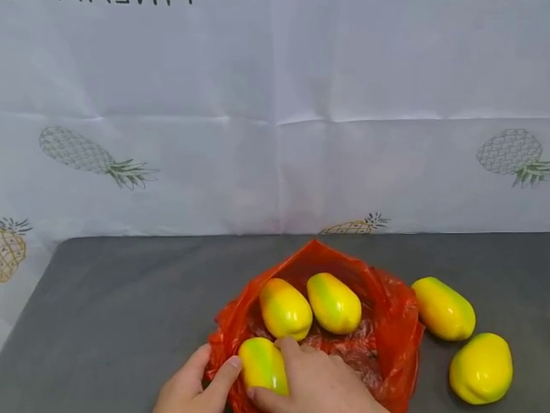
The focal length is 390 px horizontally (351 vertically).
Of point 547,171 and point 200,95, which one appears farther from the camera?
point 547,171

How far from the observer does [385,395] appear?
417mm

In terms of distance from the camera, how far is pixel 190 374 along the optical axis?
0.423 m

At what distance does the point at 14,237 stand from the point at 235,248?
37.2cm

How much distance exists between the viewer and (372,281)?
540 mm

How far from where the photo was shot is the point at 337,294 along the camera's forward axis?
538 mm

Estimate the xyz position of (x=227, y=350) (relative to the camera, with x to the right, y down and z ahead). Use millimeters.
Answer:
(-59, 198, 475)

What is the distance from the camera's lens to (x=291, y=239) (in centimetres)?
71.8

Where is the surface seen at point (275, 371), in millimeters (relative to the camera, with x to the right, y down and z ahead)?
(0, 225, 465)

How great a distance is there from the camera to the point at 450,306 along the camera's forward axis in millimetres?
519

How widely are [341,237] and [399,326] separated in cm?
27.2

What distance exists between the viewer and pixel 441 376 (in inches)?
19.59

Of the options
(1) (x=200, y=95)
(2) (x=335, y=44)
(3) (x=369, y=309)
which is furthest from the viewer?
(3) (x=369, y=309)

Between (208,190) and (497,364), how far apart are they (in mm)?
486

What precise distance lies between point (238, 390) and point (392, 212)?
40.4 centimetres

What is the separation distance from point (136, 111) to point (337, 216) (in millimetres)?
359

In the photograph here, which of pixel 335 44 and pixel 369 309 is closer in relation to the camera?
pixel 335 44

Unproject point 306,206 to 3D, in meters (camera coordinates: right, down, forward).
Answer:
(0.054, 0.000, 0.655)

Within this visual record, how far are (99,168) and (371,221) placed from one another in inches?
17.50

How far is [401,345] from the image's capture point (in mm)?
457

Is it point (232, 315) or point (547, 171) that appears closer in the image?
point (232, 315)

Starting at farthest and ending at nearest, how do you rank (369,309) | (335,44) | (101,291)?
(101,291)
(369,309)
(335,44)

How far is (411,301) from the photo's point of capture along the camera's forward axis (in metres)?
0.496
